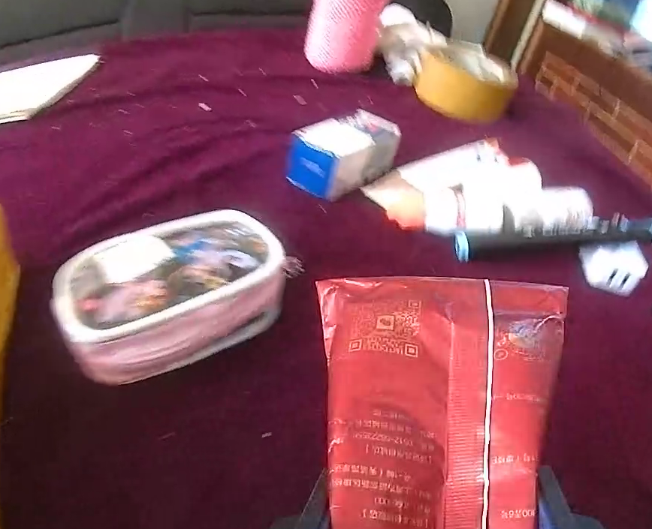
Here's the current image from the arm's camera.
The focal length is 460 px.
For pixel (454, 249) versus pixel (440, 113), the deeper object is pixel (440, 113).
The z-distance from the camera to pixel (369, 187) is 30.2 cm.
Of pixel (470, 518) and pixel (547, 263), the more remote from the camera is pixel (547, 263).
